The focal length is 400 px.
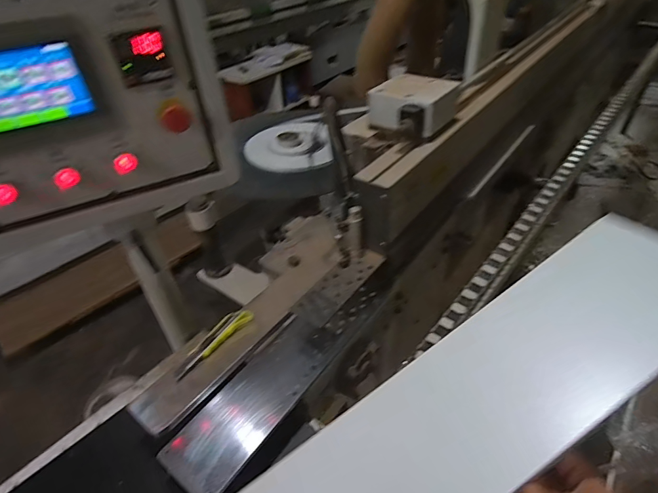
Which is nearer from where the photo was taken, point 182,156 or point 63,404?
point 182,156

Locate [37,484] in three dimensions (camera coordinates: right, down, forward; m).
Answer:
(-0.531, 0.436, 0.724)

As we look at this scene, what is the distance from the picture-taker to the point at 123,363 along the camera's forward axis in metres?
1.93

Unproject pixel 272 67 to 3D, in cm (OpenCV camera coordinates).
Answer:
(-35.9, -114.6, 253.3)

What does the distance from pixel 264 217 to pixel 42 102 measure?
1.28 meters

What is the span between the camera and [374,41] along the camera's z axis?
1119mm

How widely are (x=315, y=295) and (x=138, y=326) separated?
1.67m

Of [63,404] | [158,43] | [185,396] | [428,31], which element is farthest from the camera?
[63,404]

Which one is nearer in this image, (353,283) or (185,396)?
(185,396)

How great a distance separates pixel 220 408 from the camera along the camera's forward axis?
702mm

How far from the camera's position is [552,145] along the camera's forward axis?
197.0 cm

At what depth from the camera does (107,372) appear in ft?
6.11

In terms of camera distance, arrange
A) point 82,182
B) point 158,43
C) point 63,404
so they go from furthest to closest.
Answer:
point 63,404 > point 82,182 > point 158,43

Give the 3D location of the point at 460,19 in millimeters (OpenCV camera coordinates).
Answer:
(379, -652, 1137)

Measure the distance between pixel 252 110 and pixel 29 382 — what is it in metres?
1.90

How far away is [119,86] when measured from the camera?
0.54 meters

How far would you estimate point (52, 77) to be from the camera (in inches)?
19.95

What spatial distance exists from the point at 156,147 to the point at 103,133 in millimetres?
72

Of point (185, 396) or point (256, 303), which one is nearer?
point (185, 396)

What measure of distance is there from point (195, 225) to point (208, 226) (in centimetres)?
4.0

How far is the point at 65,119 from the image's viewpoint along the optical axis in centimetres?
54.1

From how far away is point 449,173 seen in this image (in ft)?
3.11

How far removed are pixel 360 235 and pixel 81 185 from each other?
1.674ft
